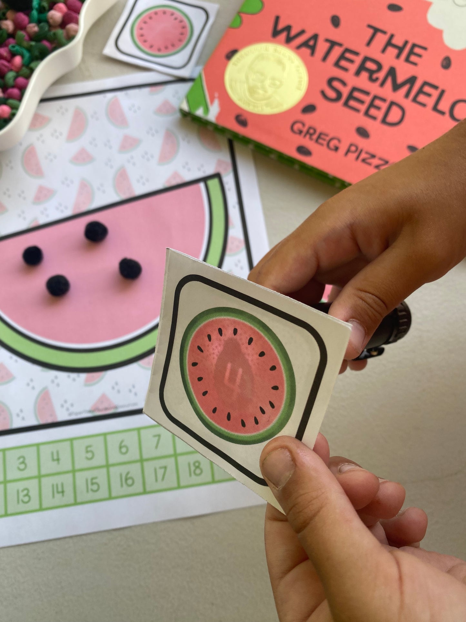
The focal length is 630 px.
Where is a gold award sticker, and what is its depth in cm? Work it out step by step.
Position in the image: (266, 78)
Endpoints: (225, 77), (308, 79)
Apparent size = √((308 − 225)² + (79 − 77)²) = 83 px
Real size ≈ 4.2 cm
Distance = focal length × real size / apparent size = 630 × 4.2 / 83 = 31.9 cm
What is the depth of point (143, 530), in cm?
27.0
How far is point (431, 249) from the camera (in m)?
0.219
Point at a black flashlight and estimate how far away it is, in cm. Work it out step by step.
Position in the image: (384, 330)
Endpoints: (313, 307), (407, 330)
Apparent size = √((407 − 313)² + (330 − 307)²) = 97 px
Real size ≈ 3.7 cm
Distance = focal length × real size / apparent size = 630 × 3.7 / 97 = 24.0 cm
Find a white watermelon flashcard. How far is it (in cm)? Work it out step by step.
Position in the image: (239, 367)
Endpoints: (170, 250), (276, 505)
Apparent size = √((276 − 170)² + (505 − 250)²) = 276 px
Real size ≈ 8.9 cm
Distance = focal length × real size / apparent size = 630 × 8.9 / 276 = 20.3 cm
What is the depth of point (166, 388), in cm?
22.0
